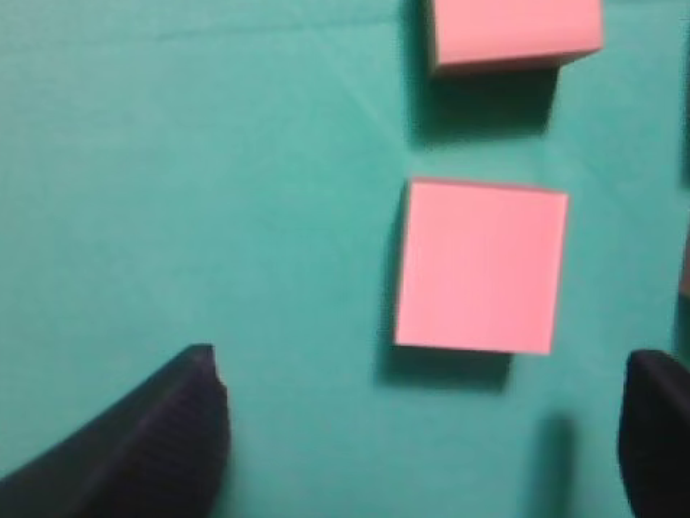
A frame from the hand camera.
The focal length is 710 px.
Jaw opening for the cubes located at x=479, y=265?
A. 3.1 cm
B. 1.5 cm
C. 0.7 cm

A

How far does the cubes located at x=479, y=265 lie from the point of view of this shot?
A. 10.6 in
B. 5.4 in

B

